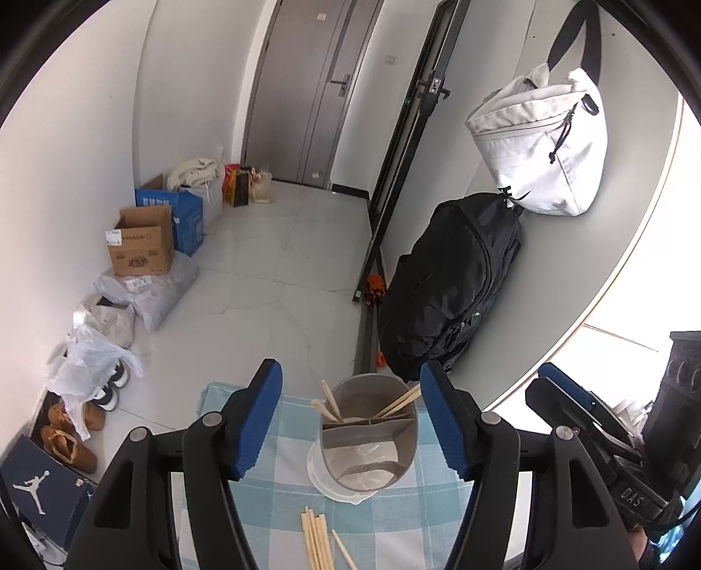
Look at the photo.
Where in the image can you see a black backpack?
[447, 285]

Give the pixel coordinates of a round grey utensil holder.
[366, 439]

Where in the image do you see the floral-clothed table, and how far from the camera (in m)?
No floral-clothed table in view, so I can't say.

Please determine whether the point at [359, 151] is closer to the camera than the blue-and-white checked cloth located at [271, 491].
no

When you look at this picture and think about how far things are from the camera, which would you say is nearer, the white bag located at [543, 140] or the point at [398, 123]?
the white bag located at [543, 140]

